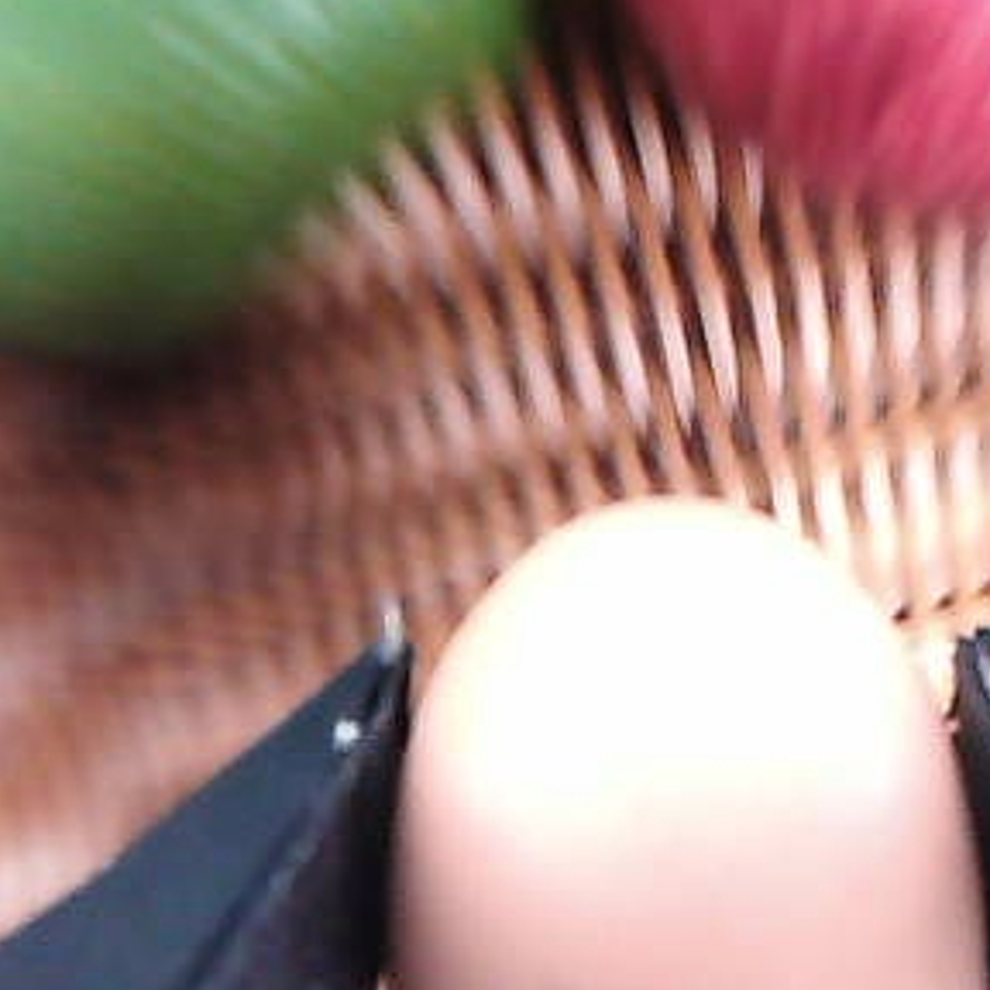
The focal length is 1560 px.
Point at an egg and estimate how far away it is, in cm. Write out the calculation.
Position in the image: (689, 881)
Endpoints: (400, 819), (967, 819)
Span in the image = 967 - 400 = 567 px
True span ≈ 4.0 cm
Distance from the camera = focal length * true span / span in the image = 1560 * 4.0 / 567 = 11.0 cm
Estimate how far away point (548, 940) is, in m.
0.101
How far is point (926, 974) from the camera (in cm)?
10.4
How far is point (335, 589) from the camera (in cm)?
17.8
